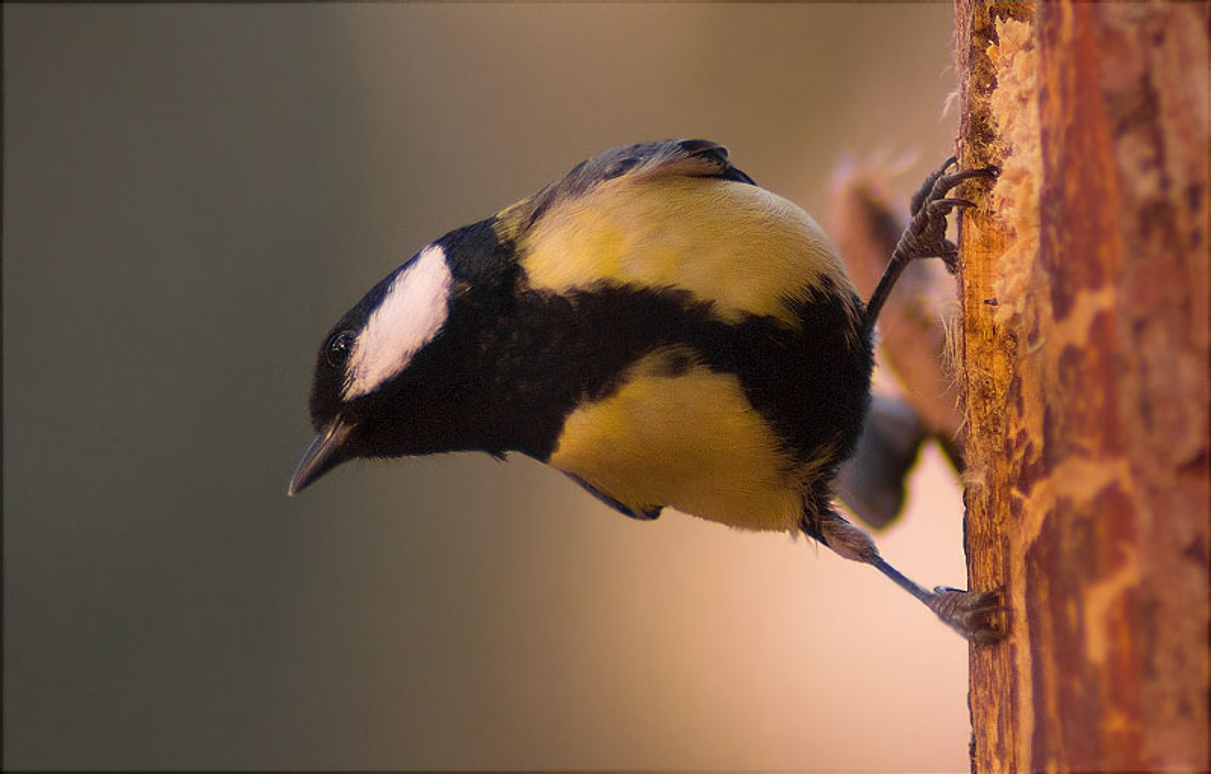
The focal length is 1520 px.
how wide the great tit bird is?
a) 5.1 centimeters b) 3.1 centimeters
a)
